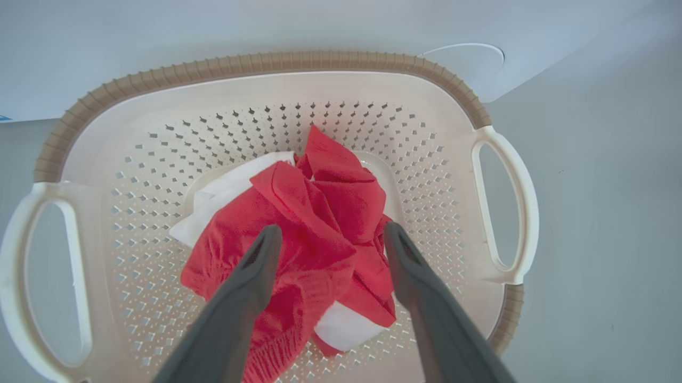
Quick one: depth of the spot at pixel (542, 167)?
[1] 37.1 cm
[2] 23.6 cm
[1] 37.1 cm
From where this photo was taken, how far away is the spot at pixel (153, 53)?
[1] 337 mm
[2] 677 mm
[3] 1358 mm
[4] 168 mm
[4] 168 mm
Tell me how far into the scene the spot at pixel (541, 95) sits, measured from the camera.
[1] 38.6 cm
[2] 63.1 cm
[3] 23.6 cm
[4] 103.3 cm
[1] 38.6 cm
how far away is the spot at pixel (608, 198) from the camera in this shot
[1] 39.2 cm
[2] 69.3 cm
[1] 39.2 cm
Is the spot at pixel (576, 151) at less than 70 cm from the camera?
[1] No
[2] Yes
[2] Yes
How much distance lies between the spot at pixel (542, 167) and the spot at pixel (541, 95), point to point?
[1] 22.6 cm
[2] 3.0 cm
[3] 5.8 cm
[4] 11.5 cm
[4] 11.5 cm
